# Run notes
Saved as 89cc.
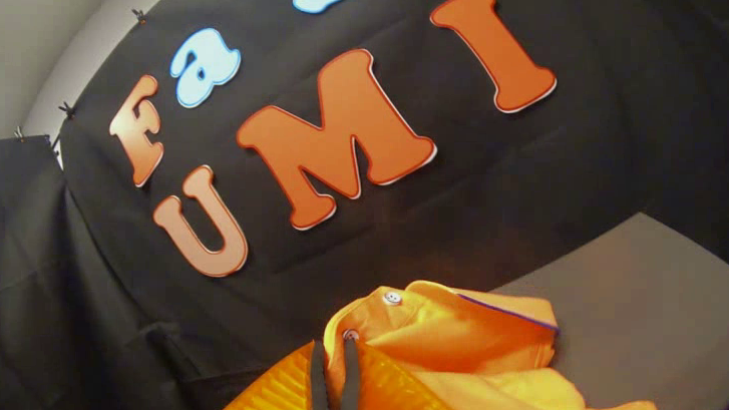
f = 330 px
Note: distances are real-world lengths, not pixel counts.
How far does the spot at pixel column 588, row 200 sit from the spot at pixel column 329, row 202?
Approx. 24 inches
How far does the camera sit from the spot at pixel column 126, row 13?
Approx. 36 inches
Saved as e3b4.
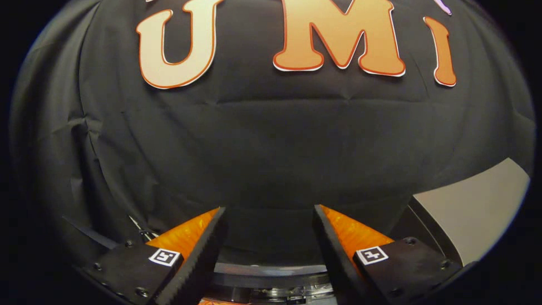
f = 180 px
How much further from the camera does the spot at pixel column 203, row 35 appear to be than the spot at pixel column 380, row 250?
Approx. 11 inches
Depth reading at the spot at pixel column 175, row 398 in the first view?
Approx. 31 inches
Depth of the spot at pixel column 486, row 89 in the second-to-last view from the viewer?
Approx. 25 inches
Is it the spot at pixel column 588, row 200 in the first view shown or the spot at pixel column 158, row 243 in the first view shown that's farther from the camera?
The spot at pixel column 158, row 243 in the first view shown
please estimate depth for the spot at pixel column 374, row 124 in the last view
Approx. 17 inches
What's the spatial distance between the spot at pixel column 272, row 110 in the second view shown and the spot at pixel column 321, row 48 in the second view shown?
Approx. 9 inches
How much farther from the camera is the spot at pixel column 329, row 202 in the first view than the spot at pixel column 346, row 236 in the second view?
26 inches
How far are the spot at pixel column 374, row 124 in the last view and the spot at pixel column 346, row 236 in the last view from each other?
Approx. 17 inches
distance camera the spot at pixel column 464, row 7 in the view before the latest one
Approx. 24 inches
